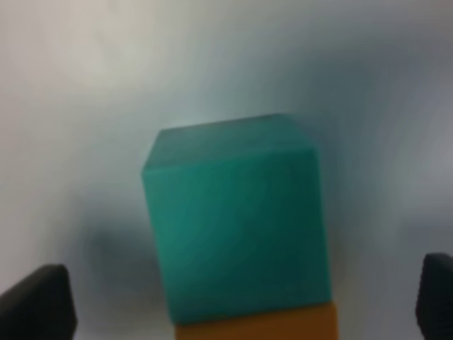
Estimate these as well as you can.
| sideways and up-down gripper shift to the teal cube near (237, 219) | 2 mm left and 23 mm up |
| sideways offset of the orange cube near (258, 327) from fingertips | 4 mm right |
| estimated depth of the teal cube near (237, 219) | 105 mm |
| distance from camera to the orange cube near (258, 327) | 111 mm |
